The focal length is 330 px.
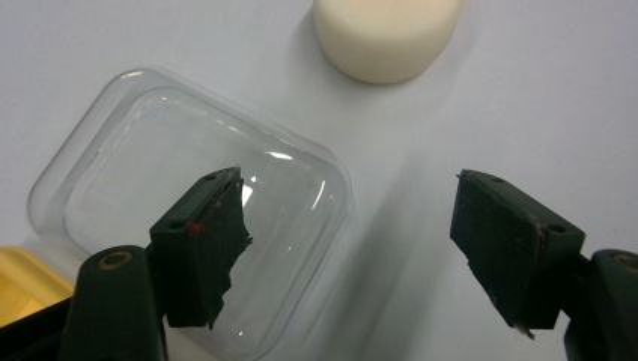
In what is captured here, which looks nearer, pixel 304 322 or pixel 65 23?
pixel 304 322

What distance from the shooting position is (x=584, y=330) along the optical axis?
0.06 m

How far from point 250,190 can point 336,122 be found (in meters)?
0.05

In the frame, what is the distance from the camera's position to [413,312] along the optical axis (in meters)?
0.14

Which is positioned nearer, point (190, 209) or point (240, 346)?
point (190, 209)

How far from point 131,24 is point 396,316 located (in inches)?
8.56

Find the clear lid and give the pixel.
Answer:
[137,172]

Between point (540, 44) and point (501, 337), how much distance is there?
140 mm

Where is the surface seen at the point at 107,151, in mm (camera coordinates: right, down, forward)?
(-114, -16, 175)

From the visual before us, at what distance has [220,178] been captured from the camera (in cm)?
9.3

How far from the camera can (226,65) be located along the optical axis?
0.18 metres

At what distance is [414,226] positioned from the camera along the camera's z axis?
147 mm

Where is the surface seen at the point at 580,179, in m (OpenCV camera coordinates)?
(0.115, 0.000, 0.143)

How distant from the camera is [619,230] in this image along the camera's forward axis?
0.14m

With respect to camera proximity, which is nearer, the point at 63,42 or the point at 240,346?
the point at 240,346

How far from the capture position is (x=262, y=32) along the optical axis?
18.2 cm

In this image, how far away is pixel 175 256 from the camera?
0.07 meters

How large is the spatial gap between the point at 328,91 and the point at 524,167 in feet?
0.33
